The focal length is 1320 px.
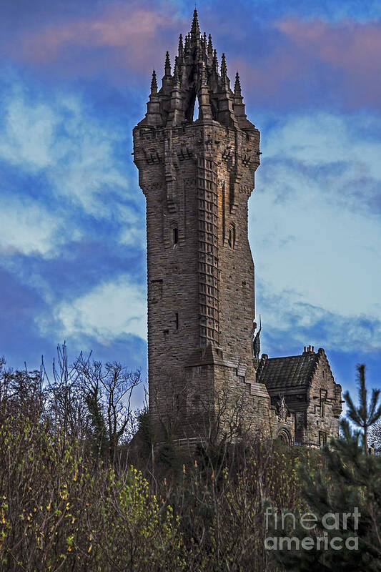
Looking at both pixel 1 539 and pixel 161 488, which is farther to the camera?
pixel 161 488

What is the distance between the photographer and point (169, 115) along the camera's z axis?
78.9 m

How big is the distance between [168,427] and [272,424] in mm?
9095

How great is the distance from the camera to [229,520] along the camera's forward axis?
33.4m

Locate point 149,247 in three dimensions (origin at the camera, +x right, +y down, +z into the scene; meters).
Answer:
(-2.40, -2.26, 76.56)

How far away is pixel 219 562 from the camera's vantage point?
1180 inches

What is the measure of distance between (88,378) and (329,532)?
4992 cm

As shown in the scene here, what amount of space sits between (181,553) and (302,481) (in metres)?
9.20

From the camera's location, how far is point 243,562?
30281mm

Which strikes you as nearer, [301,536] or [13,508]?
[301,536]

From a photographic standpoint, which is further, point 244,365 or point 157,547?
point 244,365

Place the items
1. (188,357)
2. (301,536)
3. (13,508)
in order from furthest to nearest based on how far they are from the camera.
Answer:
(188,357), (13,508), (301,536)

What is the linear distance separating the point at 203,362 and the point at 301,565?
50.5 metres

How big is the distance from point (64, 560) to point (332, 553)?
18.5ft

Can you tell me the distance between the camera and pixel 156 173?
254 feet

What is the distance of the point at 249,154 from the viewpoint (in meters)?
79.2

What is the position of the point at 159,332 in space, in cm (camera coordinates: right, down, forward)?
(-178, 266, 7494)

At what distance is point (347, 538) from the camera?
22375mm

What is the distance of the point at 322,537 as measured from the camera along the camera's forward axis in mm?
22766

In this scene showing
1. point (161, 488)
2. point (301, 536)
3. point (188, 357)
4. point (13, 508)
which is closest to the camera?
point (301, 536)

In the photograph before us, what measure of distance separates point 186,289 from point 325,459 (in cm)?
5096

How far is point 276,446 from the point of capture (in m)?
60.2

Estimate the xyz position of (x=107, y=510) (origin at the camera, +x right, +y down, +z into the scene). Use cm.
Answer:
(-196, 531, 3122)
